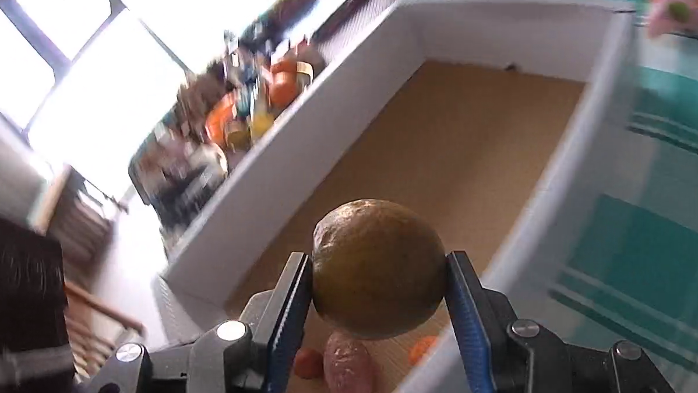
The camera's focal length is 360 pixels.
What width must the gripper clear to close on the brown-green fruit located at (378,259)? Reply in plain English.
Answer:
To fit around the brown-green fruit located at (378,259), the fingers should spread 4.2cm.
